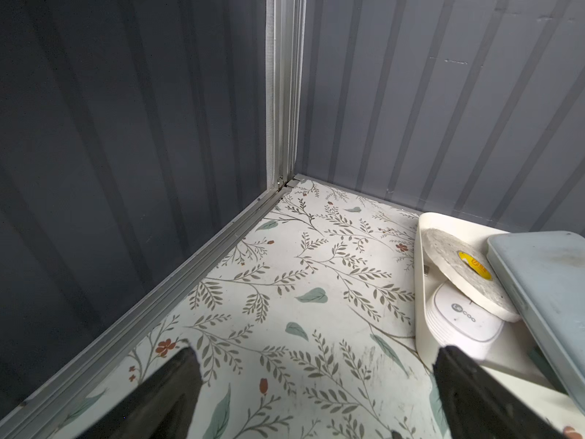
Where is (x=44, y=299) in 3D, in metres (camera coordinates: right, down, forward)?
(-0.190, 0.058, 0.208)

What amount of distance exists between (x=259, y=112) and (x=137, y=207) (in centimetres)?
22.4

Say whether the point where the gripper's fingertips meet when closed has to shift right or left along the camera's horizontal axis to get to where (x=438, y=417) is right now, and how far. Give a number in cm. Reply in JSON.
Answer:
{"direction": "right", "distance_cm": 9.8}

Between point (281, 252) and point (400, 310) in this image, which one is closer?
point (400, 310)

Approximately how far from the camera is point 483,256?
0.276 meters

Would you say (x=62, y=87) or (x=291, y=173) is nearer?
(x=62, y=87)

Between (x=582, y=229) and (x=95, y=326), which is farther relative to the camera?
(x=582, y=229)

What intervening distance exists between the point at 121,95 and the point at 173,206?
0.115 m

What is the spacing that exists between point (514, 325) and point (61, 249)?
15.99 inches

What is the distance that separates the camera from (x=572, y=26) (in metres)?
0.243

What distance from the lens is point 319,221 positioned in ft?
1.132

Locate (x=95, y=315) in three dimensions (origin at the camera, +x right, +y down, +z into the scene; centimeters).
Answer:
(-18.4, 8.4, 25.0)

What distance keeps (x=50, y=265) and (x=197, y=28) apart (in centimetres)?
23.7

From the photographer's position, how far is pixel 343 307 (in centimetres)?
23.9

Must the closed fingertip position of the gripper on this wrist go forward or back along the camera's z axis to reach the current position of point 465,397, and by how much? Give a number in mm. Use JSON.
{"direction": "back", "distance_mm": 23}

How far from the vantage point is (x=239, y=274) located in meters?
0.267

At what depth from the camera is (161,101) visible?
0.809ft

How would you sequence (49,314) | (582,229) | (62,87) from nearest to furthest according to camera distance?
(62,87)
(49,314)
(582,229)

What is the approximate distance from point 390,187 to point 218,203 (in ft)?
0.942

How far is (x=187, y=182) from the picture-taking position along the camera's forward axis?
304 millimetres

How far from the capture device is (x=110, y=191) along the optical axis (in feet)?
0.753

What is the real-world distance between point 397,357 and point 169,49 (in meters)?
0.331

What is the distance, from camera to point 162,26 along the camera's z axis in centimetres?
22.8

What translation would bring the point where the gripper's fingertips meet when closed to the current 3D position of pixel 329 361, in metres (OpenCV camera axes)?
(0.022, 0.059, 0.104)

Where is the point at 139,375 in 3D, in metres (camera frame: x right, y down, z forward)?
(-0.109, 0.106, 0.188)

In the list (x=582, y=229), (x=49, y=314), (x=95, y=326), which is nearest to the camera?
(x=49, y=314)

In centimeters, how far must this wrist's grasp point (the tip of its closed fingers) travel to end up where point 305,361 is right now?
12.0
